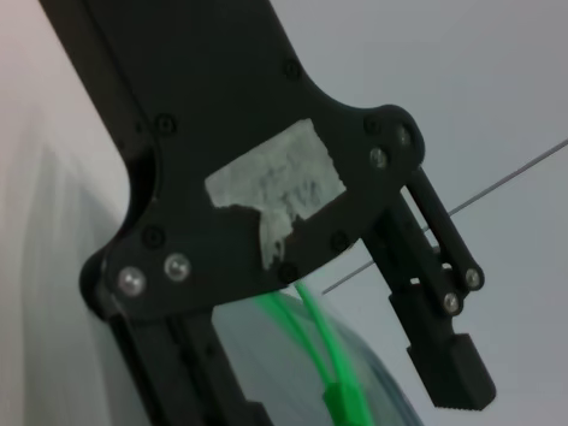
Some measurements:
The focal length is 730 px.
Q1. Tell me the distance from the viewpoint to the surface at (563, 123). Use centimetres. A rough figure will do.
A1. About 55 centimetres.

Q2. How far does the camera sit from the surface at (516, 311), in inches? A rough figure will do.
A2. About 20 inches.

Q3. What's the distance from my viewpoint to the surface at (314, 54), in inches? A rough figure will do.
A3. About 27 inches.

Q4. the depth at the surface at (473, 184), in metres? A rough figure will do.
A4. About 0.56 metres.

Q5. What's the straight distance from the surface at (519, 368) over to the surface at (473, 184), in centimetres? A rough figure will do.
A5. About 14 centimetres.

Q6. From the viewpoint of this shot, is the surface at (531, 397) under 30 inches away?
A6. Yes.

